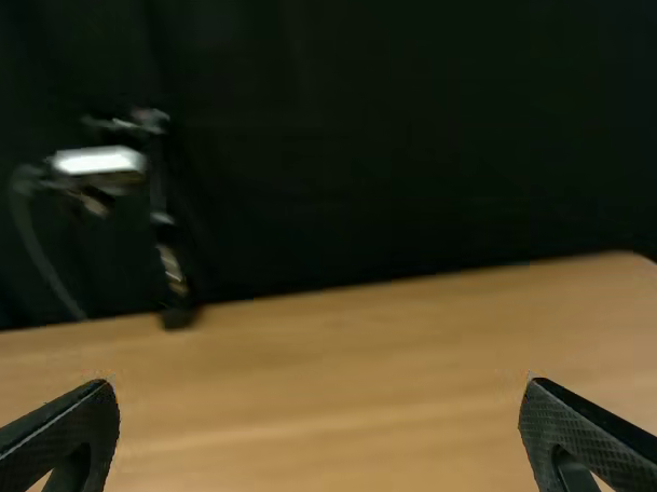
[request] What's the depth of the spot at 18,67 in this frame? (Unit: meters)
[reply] The depth is 0.599m.
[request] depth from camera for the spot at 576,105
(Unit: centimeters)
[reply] 65.6cm or so.
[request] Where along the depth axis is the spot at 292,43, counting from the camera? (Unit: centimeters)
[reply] The camera is 60.1cm from the spot at 292,43.
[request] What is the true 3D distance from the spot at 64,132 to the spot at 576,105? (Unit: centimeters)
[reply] It comes to 80.1cm.
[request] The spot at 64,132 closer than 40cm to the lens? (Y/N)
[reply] N
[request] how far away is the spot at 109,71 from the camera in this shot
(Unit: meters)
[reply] The depth is 0.607m.
